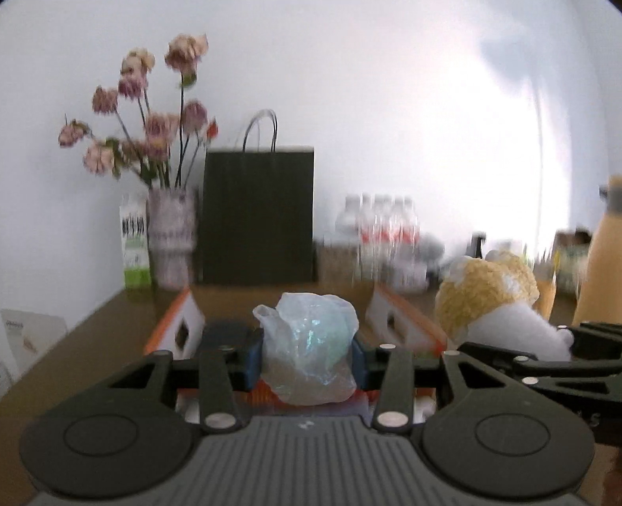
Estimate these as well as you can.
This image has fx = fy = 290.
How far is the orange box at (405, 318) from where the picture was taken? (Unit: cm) Looks like 39.9 cm.
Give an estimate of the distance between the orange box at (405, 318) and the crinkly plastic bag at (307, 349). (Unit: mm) That's roughly 310 mm.
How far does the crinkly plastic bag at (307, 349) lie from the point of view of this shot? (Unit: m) Around 0.125 m.
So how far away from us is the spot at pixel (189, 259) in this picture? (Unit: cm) The depth is 66.8 cm.
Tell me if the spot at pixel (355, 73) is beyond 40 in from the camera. no
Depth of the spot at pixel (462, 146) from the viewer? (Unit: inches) Roughly 31.3 in from the viewpoint.
